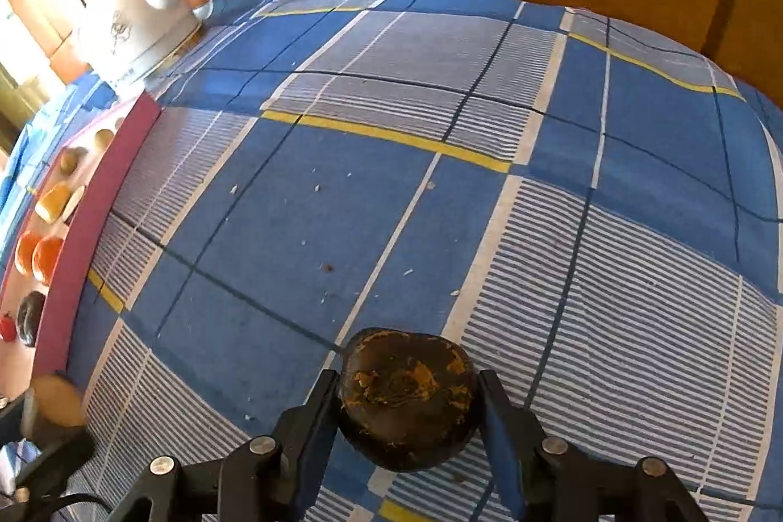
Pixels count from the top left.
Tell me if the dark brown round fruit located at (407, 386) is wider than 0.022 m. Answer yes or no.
Yes
